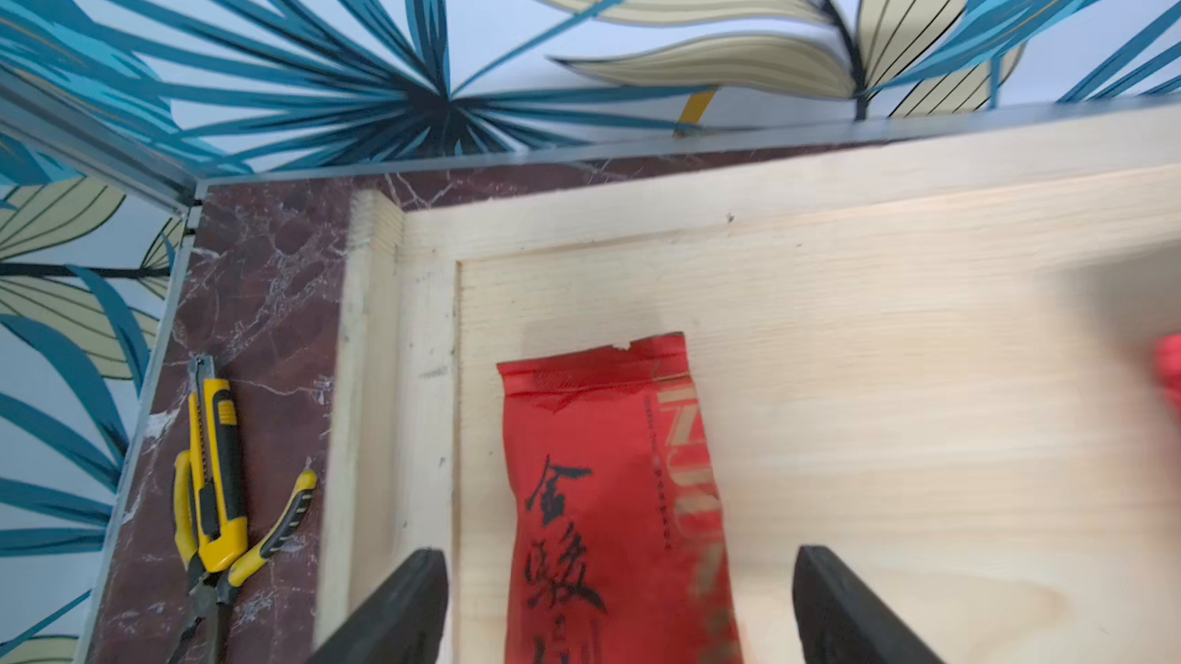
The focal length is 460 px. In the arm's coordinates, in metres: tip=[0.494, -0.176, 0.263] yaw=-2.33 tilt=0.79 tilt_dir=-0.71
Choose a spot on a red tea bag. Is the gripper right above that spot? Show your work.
Red tea bag: at (622, 628)
Spot straight below the gripper: (622, 553)
Gap right in the image ≈ 0.000 m
Gap up in the image ≈ -0.014 m
Image right, in the arm's axes = (cos(yaw), sin(yaw)) = (cos(-2.33), sin(-2.33)) = (-0.688, -0.725)
Image up, in the arm's axes = (-sin(yaw), cos(yaw)) = (0.725, -0.688)
Move = gap right * image right + gap up * image up = 0.000 * (-0.688, -0.725) + (-0.014) * (0.725, -0.688) = (-0.010, 0.010) m
Target = tip + move = (0.494, -0.176) + (-0.010, 0.010) = (0.484, -0.166) m
Length of the move = sqrt((-0.010)^2 + 0.010^2) = 0.014 m
Lined up (within 0.02 m)? 0.014 < 0.02, so yes
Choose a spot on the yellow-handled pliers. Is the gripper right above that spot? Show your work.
Yellow-handled pliers: at (213, 588)
Spot straight below the gripper: (622, 553)
Gap right in the image ≈ -0.306 m
Gap up in the image ≈ -0.056 m
Image right, in the arm's axes = (cos(yaw), sin(yaw)) = (cos(-2.33), sin(-2.33)) = (-0.688, -0.725)
Image up, in the arm's axes = (-sin(yaw), cos(yaw)) = (0.725, -0.688)
Move = gap right * image right + gap up * image up = -0.306 * (-0.688, -0.725) + (-0.056) * (0.725, -0.688) = (0.170, 0.260) m
Target = tip + move = (0.494, -0.176) + (0.170, 0.260) = (0.664, 0.084) m
Length of the move = sqrt(0.170^2 + 0.260^2) = 0.311 m
Lined up (within 0.02 m)? 0.311 >= 0.02, so no
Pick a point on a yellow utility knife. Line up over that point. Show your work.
Yellow utility knife: at (213, 418)
Spot straight below the gripper: (622, 553)
Gap right in the image ≈ -0.330 m
Gap up in the image ≈ 0.055 m
Image right, in the arm's axes = (cos(yaw), sin(yaw)) = (cos(-2.33), sin(-2.33)) = (-0.688, -0.725)
Image up, in the arm's axes = (-sin(yaw), cos(yaw)) = (0.725, -0.688)
Move = gap right * image right + gap up * image up = -0.330 * (-0.688, -0.725) + 0.055 * (0.725, -0.688) = (0.267, 0.201) m
Target = tip + move = (0.494, -0.176) + (0.267, 0.201) = (0.761, 0.025) m
Length of the move = sqrt(0.267^2 + 0.201^2) = 0.334 m
Lined up before moving (within 0.02 m)? 0.334 >= 0.02, so no
